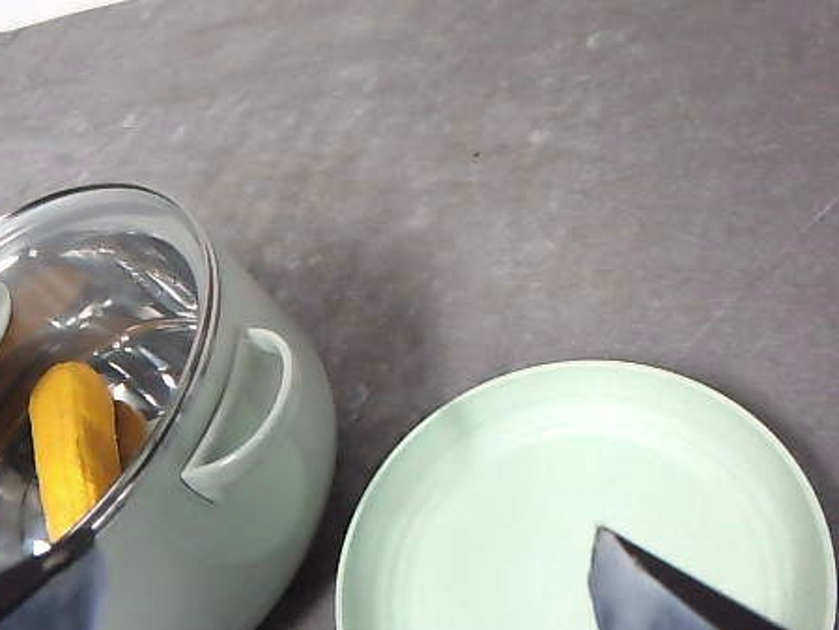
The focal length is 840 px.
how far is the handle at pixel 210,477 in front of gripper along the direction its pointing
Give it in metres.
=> 0.179 m
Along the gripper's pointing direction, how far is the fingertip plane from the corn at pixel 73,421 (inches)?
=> 11.0 in
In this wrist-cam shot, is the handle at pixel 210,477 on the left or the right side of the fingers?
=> left
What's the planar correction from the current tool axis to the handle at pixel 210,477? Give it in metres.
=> left 0.053 m, down 0.080 m
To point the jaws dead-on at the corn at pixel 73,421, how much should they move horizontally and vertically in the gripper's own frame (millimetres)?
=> left 139 mm, down 100 mm
